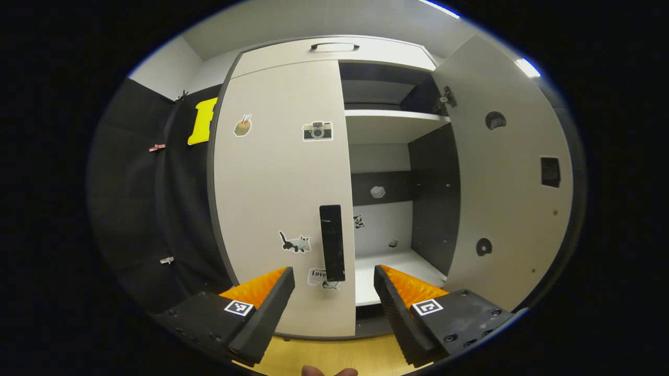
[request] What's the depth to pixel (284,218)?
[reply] Around 0.272 m.
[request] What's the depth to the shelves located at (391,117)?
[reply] Around 0.307 m.
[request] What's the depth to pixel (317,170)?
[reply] Around 0.269 m.
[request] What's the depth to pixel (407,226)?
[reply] Around 0.579 m.
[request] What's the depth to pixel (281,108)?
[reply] Around 0.267 m.
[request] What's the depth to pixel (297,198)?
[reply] Around 0.271 m.
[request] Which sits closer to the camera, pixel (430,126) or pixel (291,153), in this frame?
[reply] Pixel (291,153).
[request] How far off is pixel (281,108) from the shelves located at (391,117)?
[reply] Around 0.223 m.
